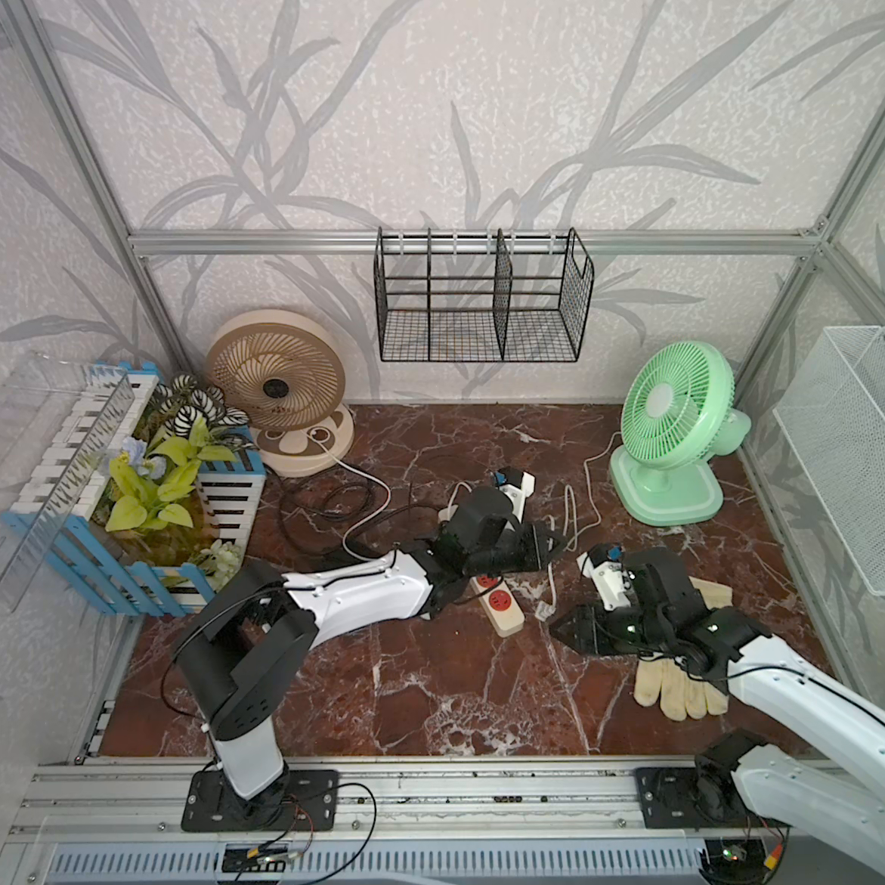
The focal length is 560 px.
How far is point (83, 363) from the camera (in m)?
0.883
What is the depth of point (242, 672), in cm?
46.1
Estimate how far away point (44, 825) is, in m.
0.734
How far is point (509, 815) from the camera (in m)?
0.741
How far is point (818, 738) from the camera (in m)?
0.503
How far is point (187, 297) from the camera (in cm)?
106.1
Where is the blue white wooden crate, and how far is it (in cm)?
(135, 502), 75.6 cm
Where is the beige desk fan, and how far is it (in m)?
(281, 373), 0.938 m
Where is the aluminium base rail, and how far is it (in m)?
(443, 827), 0.737 m
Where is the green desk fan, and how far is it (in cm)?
(682, 412), 85.7 cm
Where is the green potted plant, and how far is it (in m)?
(164, 515), 0.751 m
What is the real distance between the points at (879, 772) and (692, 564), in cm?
54.5
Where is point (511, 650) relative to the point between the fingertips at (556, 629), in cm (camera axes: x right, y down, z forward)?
-5.8, 5.5, 6.9
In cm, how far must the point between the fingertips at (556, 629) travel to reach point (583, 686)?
11.5
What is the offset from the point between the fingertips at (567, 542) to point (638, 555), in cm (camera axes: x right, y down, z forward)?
6.2, -0.4, -12.7
